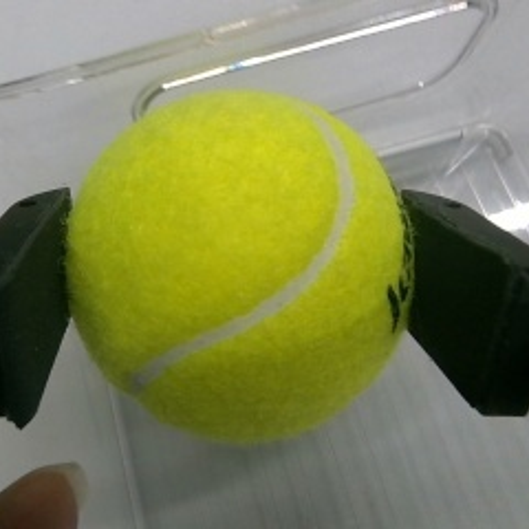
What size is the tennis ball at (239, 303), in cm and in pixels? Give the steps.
True size: about 6.7 cm
Edge pixels: (239, 91), (239, 441)
Size in the image = 441 - 91 = 350 px
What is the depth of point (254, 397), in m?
0.084
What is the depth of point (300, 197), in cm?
8.0
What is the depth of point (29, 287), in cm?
8.4
